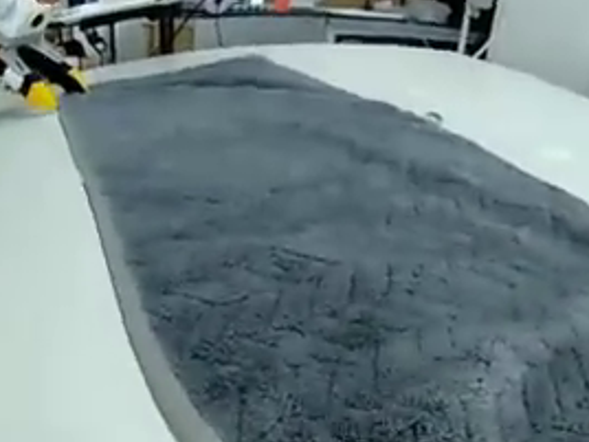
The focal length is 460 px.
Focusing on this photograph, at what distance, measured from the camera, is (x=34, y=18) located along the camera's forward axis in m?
0.538

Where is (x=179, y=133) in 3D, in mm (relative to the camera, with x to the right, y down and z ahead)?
(-103, -81, 401)

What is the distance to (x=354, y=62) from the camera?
2.790 ft

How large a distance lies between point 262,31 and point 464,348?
7.303 ft

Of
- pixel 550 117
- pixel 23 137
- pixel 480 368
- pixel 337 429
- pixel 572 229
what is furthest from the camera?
pixel 550 117

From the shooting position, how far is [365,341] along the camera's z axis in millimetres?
170

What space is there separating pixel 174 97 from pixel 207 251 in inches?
13.68

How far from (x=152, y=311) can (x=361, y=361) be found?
0.093m

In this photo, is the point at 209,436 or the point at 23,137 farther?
the point at 23,137

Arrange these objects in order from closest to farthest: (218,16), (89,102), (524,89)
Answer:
(89,102) < (524,89) < (218,16)

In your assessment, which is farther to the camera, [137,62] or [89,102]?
[137,62]

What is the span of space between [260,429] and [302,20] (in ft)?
7.703

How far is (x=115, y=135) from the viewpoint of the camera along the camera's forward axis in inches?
16.23

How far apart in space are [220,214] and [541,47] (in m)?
2.757

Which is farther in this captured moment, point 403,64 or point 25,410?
point 403,64

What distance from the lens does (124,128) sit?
0.428 meters

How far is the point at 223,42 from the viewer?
2084 millimetres

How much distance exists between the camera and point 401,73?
77.1cm

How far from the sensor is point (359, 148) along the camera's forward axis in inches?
14.30

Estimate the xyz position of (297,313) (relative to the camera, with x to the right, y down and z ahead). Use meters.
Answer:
(0.001, 0.038, 0.187)

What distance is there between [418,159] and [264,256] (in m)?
0.177

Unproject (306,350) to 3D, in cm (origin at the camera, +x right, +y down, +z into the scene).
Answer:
(0.4, 4.8, 16.7)

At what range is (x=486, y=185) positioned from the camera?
1.021ft
